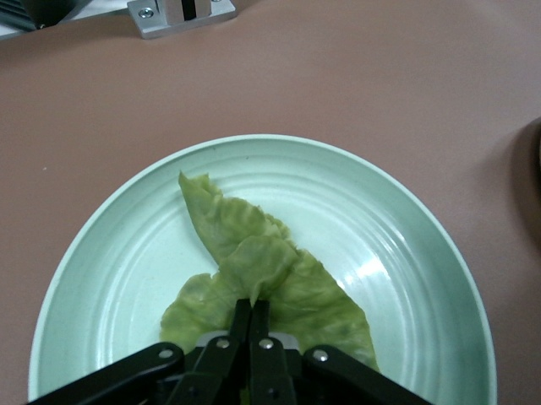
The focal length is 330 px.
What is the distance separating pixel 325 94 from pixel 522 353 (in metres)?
0.20

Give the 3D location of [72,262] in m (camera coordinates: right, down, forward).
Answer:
(-0.090, 0.025, 0.145)

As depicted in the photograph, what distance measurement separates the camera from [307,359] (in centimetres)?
10.9

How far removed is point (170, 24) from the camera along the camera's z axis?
25.7 centimetres

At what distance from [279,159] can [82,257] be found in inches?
4.36

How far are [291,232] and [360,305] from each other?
5.2 centimetres

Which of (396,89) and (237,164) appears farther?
(396,89)

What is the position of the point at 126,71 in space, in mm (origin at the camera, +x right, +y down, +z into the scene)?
(-108, -100, 240)

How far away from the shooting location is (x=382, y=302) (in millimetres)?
167

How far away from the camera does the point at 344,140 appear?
0.741 feet

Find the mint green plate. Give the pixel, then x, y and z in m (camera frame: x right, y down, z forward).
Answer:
(406,245), at (0.071, 0.021, 0.173)

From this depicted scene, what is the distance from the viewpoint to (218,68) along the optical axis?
248 mm

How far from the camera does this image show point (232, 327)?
133 millimetres

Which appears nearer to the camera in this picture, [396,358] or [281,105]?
[396,358]

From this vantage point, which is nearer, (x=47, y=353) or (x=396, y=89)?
(x=47, y=353)

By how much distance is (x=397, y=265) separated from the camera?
0.567 feet

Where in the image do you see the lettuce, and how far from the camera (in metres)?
(254,257), 0.155 metres

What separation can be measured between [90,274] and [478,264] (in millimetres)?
210

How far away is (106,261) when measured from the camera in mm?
157
